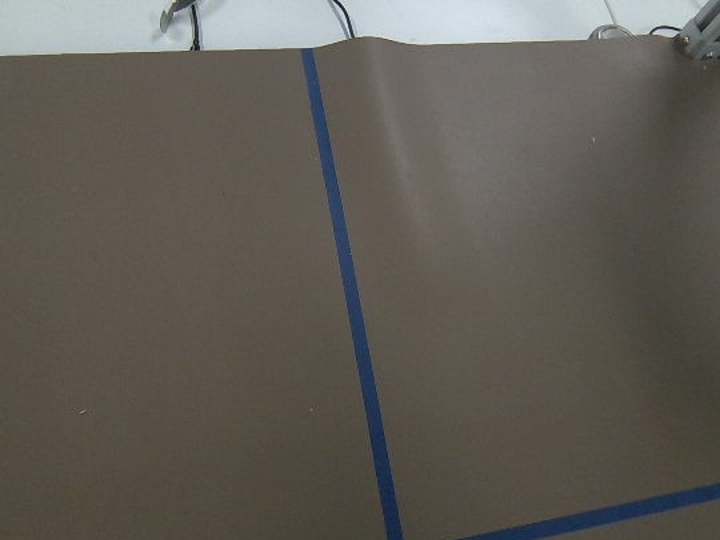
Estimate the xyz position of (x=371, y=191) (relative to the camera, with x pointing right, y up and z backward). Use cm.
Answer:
(0.9, 6.2, -48.6)

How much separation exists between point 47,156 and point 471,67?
357mm

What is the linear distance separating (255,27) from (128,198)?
0.301m

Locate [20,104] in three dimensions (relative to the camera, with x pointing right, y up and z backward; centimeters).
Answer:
(-25.6, 12.5, -46.6)

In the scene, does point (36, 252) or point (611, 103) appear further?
point (611, 103)

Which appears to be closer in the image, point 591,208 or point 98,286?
point 98,286

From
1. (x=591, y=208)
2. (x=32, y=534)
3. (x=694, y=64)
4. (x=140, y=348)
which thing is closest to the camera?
(x=32, y=534)

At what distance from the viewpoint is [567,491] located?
0.422 m

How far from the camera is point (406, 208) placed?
48.5cm

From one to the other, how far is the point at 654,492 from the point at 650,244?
0.195 meters

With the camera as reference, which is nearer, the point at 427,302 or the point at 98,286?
the point at 98,286

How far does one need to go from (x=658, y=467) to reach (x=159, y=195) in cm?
40.8

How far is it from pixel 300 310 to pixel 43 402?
173 mm

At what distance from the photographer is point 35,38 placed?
1.999 ft

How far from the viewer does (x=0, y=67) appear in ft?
1.560

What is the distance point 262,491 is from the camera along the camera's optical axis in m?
0.392

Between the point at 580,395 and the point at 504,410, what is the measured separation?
60 mm

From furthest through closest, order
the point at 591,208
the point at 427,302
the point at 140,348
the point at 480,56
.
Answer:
the point at 480,56
the point at 591,208
the point at 427,302
the point at 140,348

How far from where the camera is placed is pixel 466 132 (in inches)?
20.54

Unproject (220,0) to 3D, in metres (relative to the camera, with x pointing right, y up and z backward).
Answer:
(-0.151, 0.292, -0.667)

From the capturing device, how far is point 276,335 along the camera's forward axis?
430 mm

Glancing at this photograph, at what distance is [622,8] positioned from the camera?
0.763m

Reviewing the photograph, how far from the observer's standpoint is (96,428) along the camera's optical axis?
39.0 centimetres
